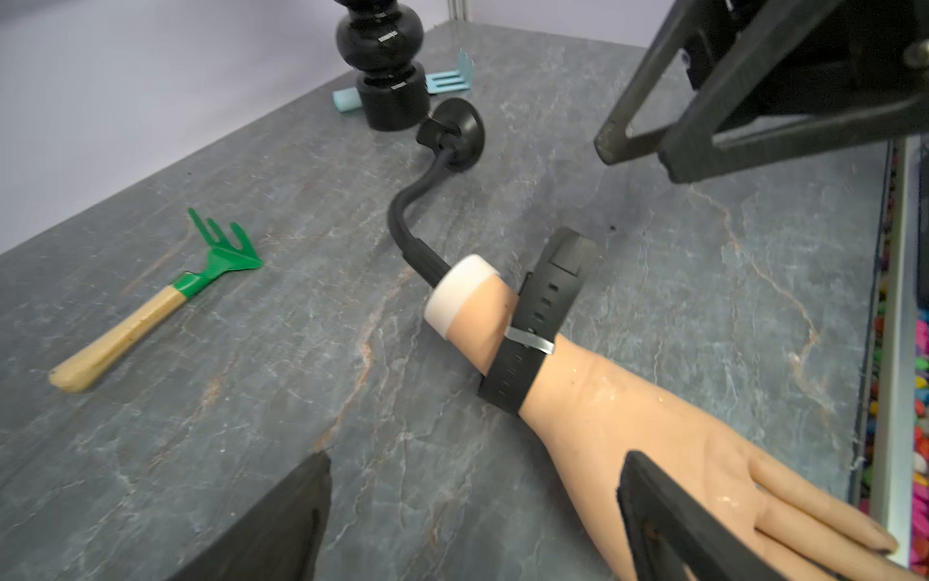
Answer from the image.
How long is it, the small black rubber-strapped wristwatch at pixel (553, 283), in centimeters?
approx. 8.6 cm
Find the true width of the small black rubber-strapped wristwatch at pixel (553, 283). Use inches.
approx. 0.8 in
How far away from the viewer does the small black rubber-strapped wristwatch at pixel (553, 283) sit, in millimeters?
approx. 143 mm
